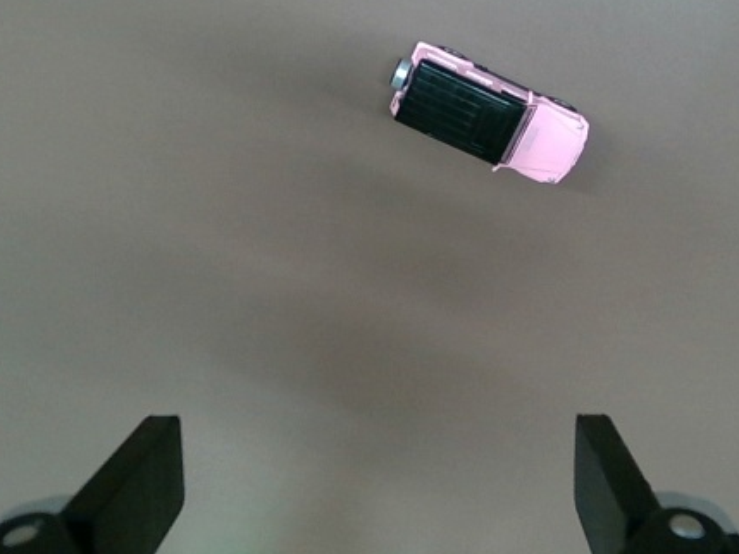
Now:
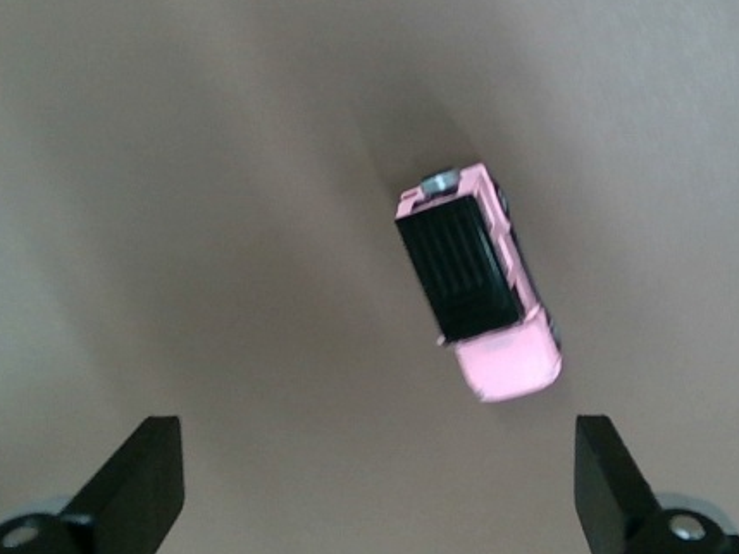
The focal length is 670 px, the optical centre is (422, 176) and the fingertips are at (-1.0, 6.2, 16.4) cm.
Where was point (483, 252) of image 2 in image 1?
[462, 87]
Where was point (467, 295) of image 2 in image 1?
[478, 121]
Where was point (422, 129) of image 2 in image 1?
[365, 59]
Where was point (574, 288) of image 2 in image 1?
[551, 66]
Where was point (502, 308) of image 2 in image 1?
[507, 110]
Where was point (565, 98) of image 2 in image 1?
out of view
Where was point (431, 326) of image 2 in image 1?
[479, 164]
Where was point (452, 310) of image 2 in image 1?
[478, 140]
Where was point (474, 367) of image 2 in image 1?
[530, 166]
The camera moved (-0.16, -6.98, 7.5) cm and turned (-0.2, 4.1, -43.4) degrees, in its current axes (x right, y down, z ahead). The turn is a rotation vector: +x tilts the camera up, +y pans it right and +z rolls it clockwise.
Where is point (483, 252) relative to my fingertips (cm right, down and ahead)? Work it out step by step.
Match in image 1: (462, 87)
Lens distortion: small
Corrected for the turn = (462, 87) rotated by (0.2, -4.1, 43.4) degrees = (469, 120)
Parallax in y = 120 − 252 = -132 px
Pixels from centre = 120 − 176 = -56 px
Depth = (focal length × move down − pixels from centre × move ahead) / parallax = (670 × (-6.98) − (-56) × 7.5) / (-132) = (-4676.6 − (-420)) / (-132) = -4256.6 / (-132) = 32.2 cm
Right of the camera = (x − centre x) × depth / focal length = (483 − 422) × 32.2 / 670 = 2.9 cm
Down from the camera = (y − centre y) × depth / focal length = (252 − 176) × 32.2 / 670 = 3.7 cm
Offset = (right, down, depth) − fingertips = (2.9, 3.7, 32.2) − (-1.0, 6.2, 16.4) = (3.9, -2.5, 15.8) cm
Between the fingers? no
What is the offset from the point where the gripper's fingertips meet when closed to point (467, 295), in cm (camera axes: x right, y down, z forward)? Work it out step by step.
Match in image 1: (478, 121)
Lens distortion: small
Corrected for the turn = (478, 121) rotated by (0.2, -4.1, 43.4) degrees = (458, 155)
Parallax in y = 155 − 295 = -140 px
Pixels from centre = 155 − 176 = -21 px
Depth = (focal length × move down − pixels from centre × move ahead) / parallax = (670 × (-6.98) − (-21) × 7.5) / (-140) = (-4676.6 − (-157.5)) / (-140) = -4519.1 / (-140) = 32.3 cm
Right of the camera = (x − centre x) × depth / focal length = (467 − 422) × 32.3 / 670 = 2.2 cm
Down from the camera = (y − centre y) × depth / focal length = (295 − 176) × 32.3 / 670 = 5.7 cm
Offset = (right, down, depth) − fingertips = (2.2, 5.7, 32.3) − (-1.0, 6.2, 16.4) = (3.2, -0.5, 15.9) cm
Between the fingers? no
